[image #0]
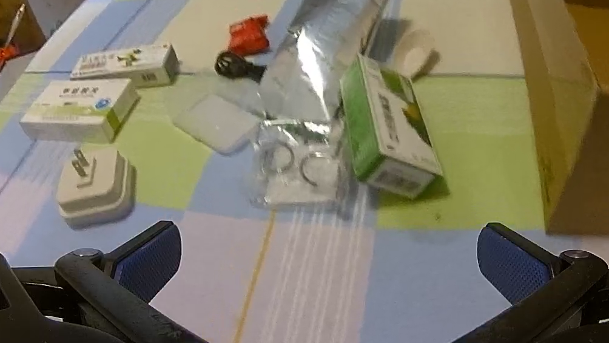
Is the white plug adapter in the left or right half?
Left

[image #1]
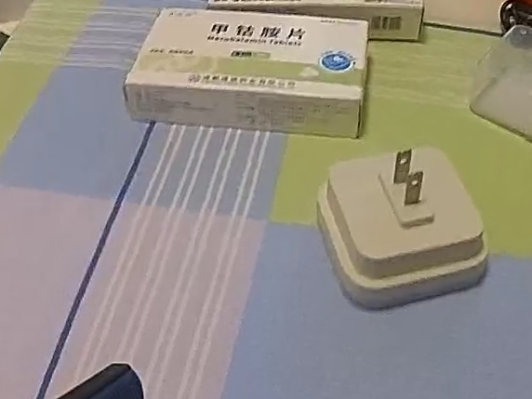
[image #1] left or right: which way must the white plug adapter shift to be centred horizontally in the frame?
Left

